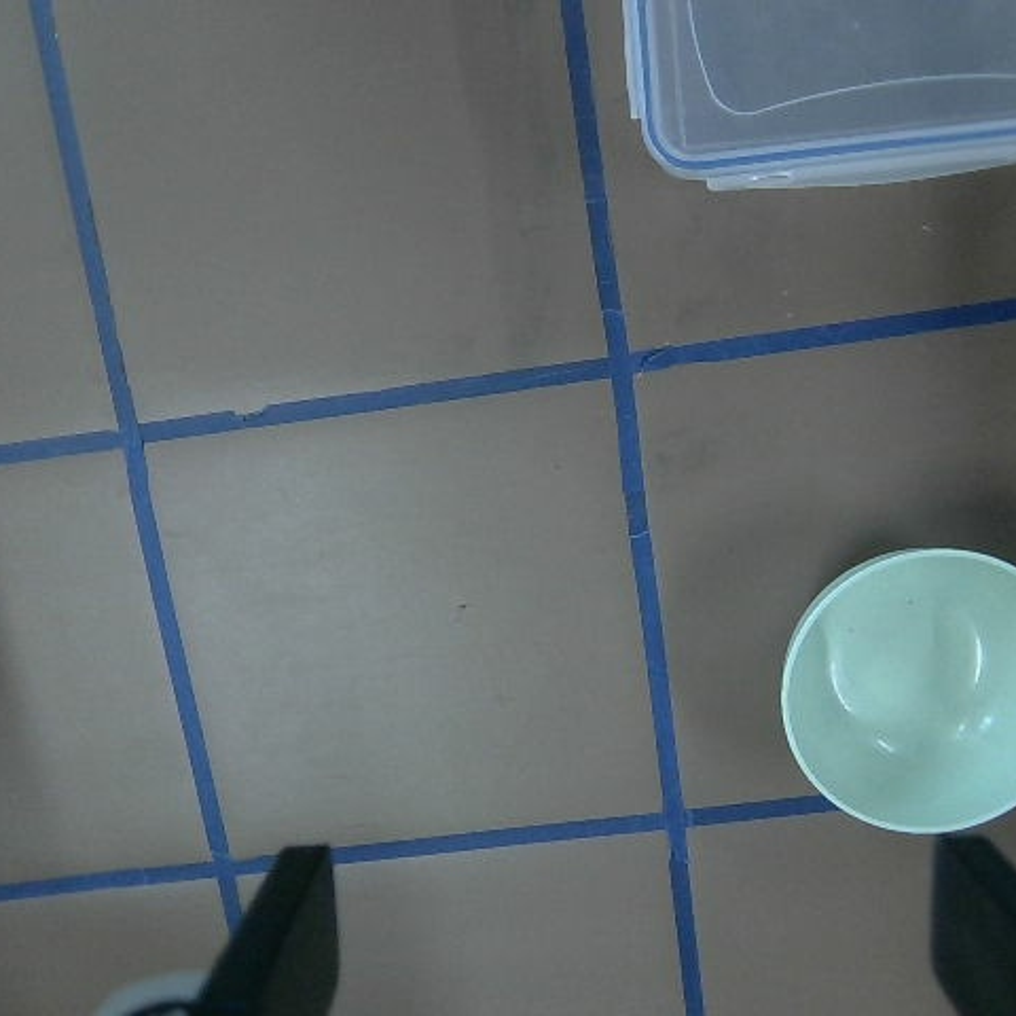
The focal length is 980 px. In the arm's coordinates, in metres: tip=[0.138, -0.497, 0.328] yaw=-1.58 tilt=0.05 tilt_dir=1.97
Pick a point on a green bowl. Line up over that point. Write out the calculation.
Green bowl: pixel (934, 686)
Spot straight below the gripper: (610, 536)
Error right in the image ≈ 0.160 m
Error up in the image ≈ -0.079 m
Image right, in the arm's axes = (cos(yaw), sin(yaw)) = (cos(-1.58), sin(-1.58)) = (-0.009, -1.000)
Image up, in the arm's axes = (-sin(yaw), cos(yaw)) = (1.000, -0.009)
Move = error right × image right + error up × image up = 0.160 × (-0.009, -1.000) + (-0.079) × (1.000, -0.009) = (-0.080, -0.159) m
Goal = tip + move = (0.138, -0.497) + (-0.080, -0.159) = (0.058, -0.656) m
Length of the move = √((-0.080)² + (-0.159)²) = 0.178 m
Lined up to begin with (within 0.02 m)? 0.178 ≥ 0.02, so no
